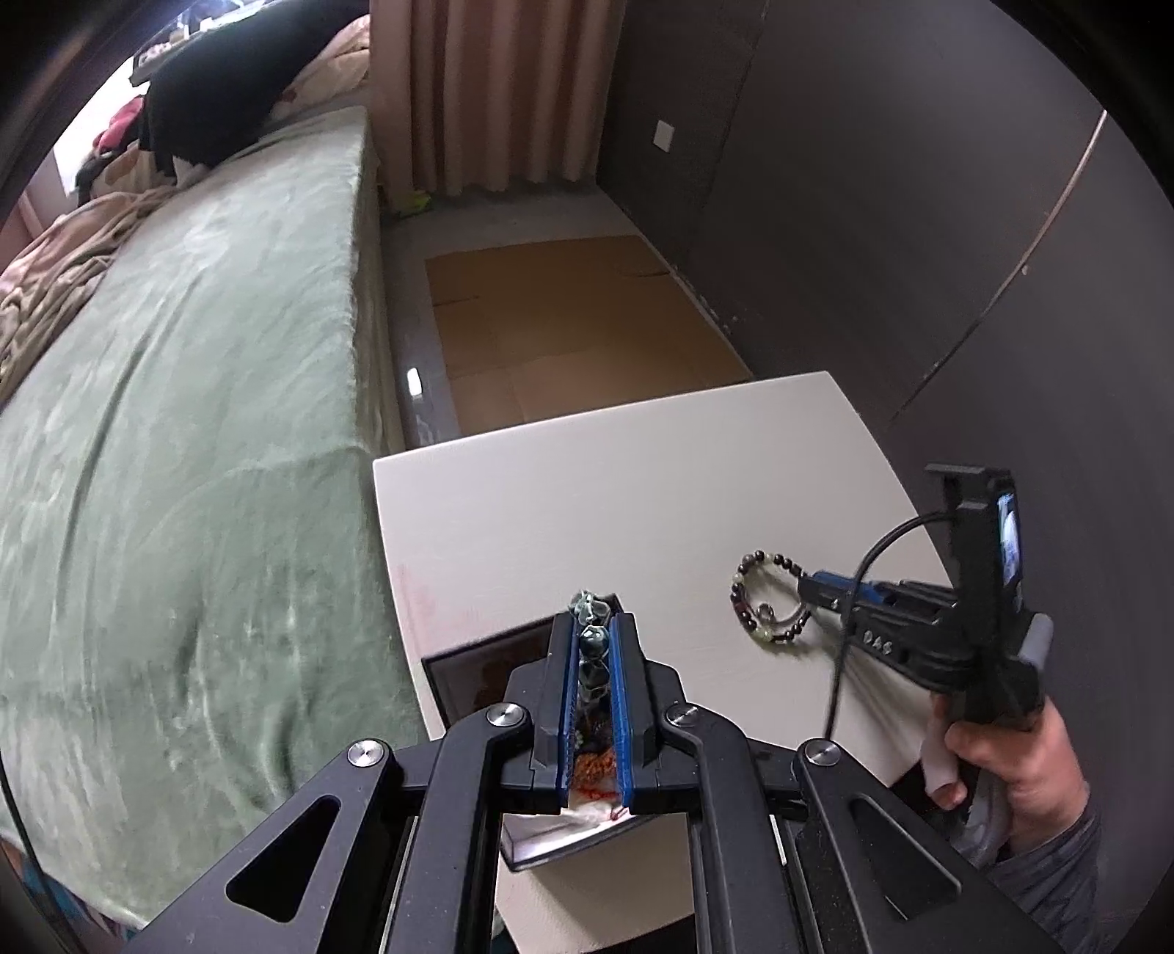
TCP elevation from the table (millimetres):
148
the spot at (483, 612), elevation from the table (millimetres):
0
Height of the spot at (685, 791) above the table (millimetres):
200
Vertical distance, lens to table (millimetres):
279
